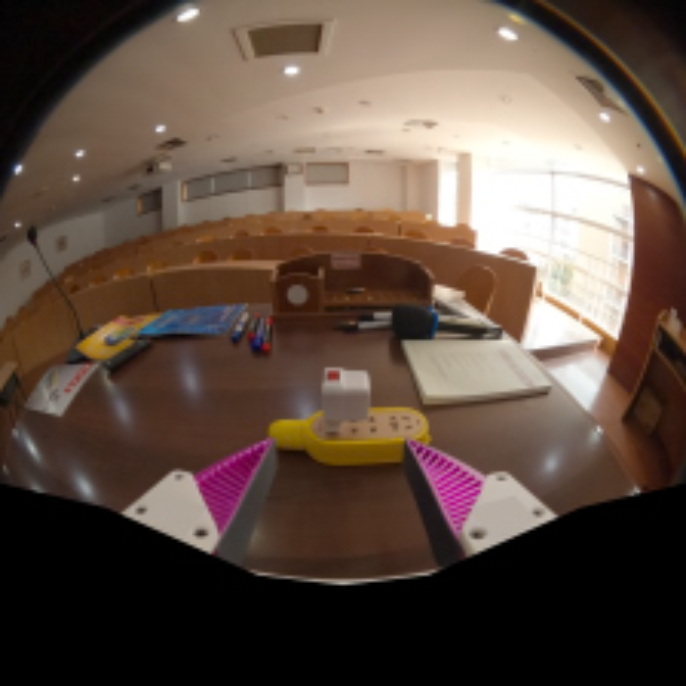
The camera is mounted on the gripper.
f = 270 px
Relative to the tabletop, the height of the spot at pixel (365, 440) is three centimetres.
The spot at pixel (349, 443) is three centimetres above the tabletop.
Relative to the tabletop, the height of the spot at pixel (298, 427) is three centimetres.
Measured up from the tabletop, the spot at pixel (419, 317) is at five centimetres.
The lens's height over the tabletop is twenty-five centimetres.
